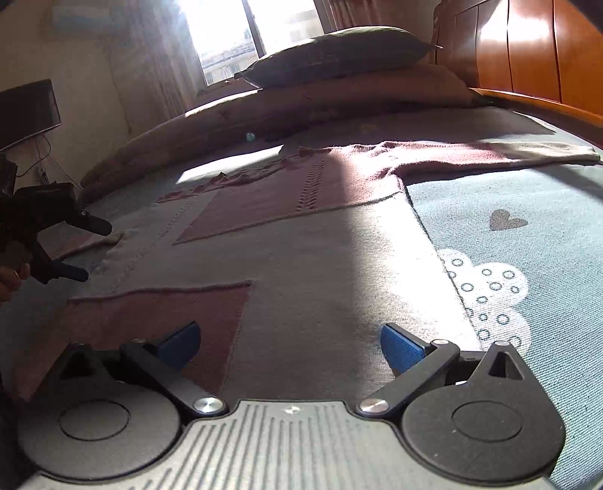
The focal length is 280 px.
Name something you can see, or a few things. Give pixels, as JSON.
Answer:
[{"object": "window", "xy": [234, 34]}, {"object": "dark screen", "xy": [26, 112]}]

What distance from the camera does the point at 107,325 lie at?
23.1cm

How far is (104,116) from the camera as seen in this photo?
6.269ft

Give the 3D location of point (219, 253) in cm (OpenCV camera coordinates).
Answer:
(-7.5, -0.6, 28.7)

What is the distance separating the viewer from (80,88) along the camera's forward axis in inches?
61.54

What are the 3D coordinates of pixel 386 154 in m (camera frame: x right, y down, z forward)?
(0.150, -0.166, 0.410)

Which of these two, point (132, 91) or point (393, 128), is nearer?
point (393, 128)

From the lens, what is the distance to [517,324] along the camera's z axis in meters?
0.126

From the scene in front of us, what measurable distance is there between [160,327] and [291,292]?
0.112 meters

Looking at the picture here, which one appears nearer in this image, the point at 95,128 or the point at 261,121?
the point at 261,121

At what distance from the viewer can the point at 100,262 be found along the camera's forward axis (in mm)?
393

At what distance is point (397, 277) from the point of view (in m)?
0.187

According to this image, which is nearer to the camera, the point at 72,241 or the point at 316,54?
the point at 72,241

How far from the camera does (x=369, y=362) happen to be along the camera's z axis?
0.141 metres

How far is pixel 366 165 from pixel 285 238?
0.642ft

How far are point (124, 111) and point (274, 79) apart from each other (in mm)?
2224

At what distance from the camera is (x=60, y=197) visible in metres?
0.197

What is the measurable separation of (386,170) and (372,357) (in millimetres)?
270
